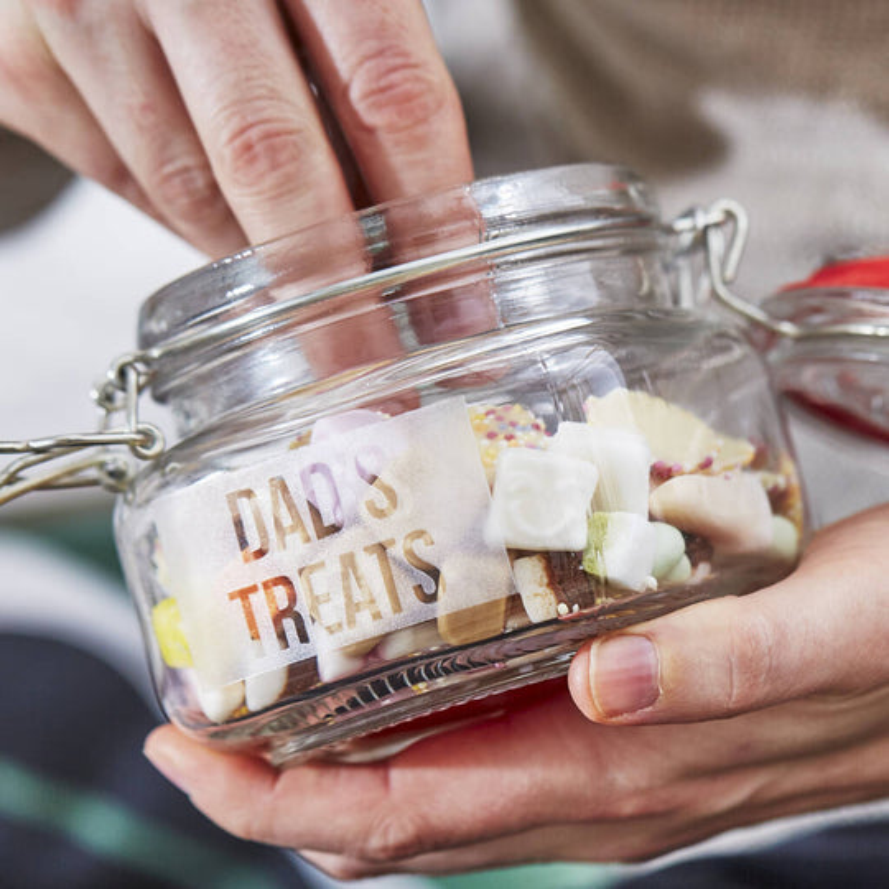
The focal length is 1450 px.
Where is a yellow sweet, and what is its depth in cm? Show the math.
Position in the image: (170, 633)
Edge pixels: (162, 600), (178, 665)
Apparent size = sqrt((178 - 162)^2 + (665 - 600)^2) = 67 px
Actual size: about 1.1 cm
Distance from the camera = focal length * actual size / apparent size = 1450 * 1.1 / 67 = 23.8 cm
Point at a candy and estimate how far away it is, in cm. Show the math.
Position in the image: (669, 433)
Edge pixels: (586, 399), (746, 465)
Apparent size = sqrt((746 - 586)^2 + (465 - 399)^2) = 173 px
Actual size: about 2.6 cm
Distance from the camera = focal length * actual size / apparent size = 1450 * 2.6 / 173 = 21.8 cm
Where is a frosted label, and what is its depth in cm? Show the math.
Position in the image: (333, 544)
Edge pixels: (181, 600), (484, 488)
Apparent size = sqrt((484 - 181)^2 + (600 - 488)^2) = 323 px
Actual size: about 4.6 cm
Distance from the camera = focal length * actual size / apparent size = 1450 * 4.6 / 323 = 20.7 cm
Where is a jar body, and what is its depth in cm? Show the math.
Position in the image: (451, 524)
Edge pixels: (145, 633), (777, 410)
Apparent size = sqrt((777 - 145)^2 + (633 - 410)^2) = 670 px
Actual size: about 9.8 cm
Distance from the camera = focal length * actual size / apparent size = 1450 * 9.8 / 670 = 21.2 cm
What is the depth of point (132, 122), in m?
0.240
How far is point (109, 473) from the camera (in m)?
0.251
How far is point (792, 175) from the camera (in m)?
0.322
